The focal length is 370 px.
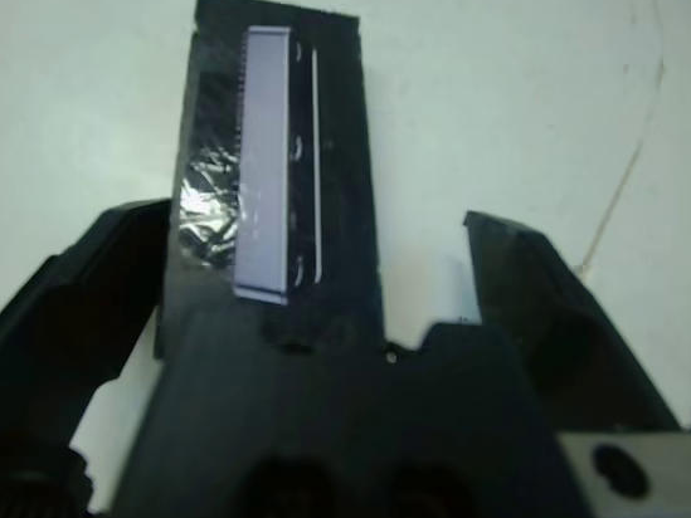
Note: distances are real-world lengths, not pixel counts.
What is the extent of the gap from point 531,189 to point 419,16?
9.3 centimetres

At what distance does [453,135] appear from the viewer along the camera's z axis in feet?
0.513

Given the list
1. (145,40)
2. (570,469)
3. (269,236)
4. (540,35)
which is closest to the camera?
(570,469)

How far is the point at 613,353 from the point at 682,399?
11.0 centimetres

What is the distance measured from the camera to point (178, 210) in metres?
0.089

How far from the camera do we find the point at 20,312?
6.0cm

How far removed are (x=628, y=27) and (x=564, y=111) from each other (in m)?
0.086

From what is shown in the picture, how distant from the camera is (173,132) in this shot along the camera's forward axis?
0.402 ft

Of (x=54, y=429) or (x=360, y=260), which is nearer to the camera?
(x=54, y=429)

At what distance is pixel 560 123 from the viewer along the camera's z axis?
0.174 m

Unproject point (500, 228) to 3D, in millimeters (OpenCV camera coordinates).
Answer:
(43, -9, 107)

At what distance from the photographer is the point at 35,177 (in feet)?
0.350

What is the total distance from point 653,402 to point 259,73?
0.388 ft

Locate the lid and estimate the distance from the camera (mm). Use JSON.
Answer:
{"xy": [273, 171], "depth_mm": 99}

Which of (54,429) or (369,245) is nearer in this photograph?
(54,429)

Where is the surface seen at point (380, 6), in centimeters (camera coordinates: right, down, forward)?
(1.6, -11.4, 16.5)

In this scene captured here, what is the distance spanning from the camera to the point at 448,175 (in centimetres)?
15.0

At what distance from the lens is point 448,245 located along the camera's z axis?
0.139 metres
